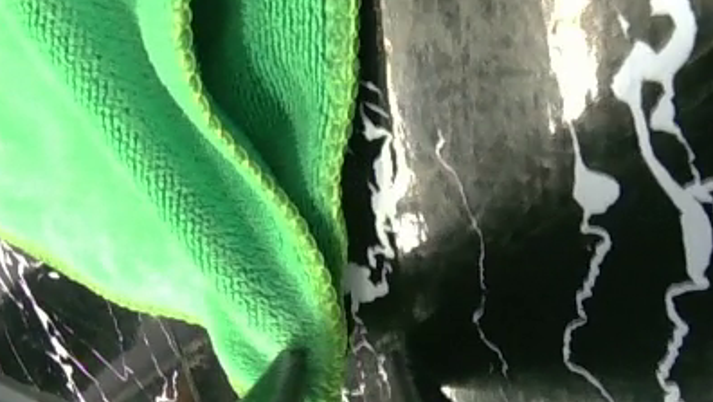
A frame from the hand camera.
Question: How much space is there between your fingertips and the green towel at pixel (x=78, y=38)?
A: 16.7cm
B: 8.4cm
Answer: B

